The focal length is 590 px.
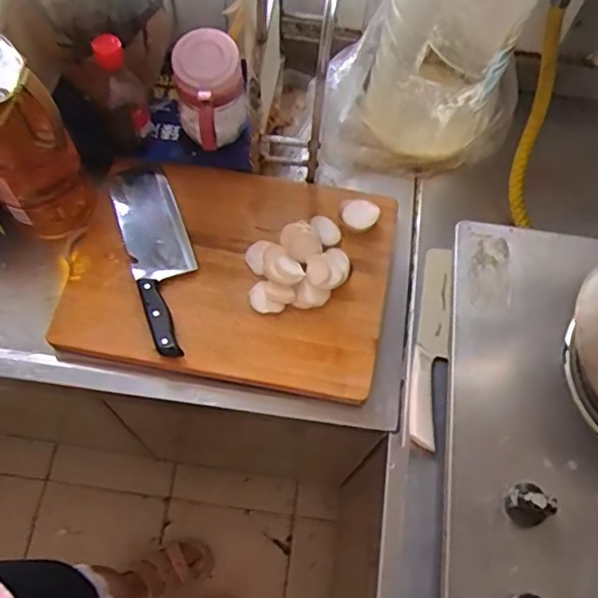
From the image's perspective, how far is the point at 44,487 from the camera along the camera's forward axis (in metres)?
1.33

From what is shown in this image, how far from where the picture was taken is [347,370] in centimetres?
67.0

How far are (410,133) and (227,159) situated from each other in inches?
9.40

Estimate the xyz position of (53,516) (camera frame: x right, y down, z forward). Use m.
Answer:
(-0.564, 0.500, 1.310)

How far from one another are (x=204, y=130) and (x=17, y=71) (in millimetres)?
219

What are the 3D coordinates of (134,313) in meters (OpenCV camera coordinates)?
(-0.191, 0.017, 0.678)

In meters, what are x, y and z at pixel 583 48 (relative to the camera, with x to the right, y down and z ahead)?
(0.386, -0.338, 0.835)

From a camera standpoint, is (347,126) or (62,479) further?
(62,479)

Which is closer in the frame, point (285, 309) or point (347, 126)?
point (285, 309)

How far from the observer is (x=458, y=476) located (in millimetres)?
555

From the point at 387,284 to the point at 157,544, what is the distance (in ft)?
3.07

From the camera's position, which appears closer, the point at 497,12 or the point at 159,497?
the point at 497,12

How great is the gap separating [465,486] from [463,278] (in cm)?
22.2

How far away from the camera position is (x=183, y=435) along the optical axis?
51.94 inches

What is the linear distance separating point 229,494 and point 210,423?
0.604ft

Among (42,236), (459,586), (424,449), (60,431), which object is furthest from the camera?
(60,431)

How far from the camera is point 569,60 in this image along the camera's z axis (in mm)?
851

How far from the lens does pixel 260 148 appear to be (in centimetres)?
75.2

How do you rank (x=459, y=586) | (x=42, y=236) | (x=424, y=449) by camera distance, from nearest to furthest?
1. (x=459, y=586)
2. (x=424, y=449)
3. (x=42, y=236)

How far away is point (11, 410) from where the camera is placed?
1279 mm

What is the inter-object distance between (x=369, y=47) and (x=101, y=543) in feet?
3.80

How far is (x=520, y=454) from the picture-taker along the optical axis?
56.4 cm

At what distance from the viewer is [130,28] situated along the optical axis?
0.68 metres
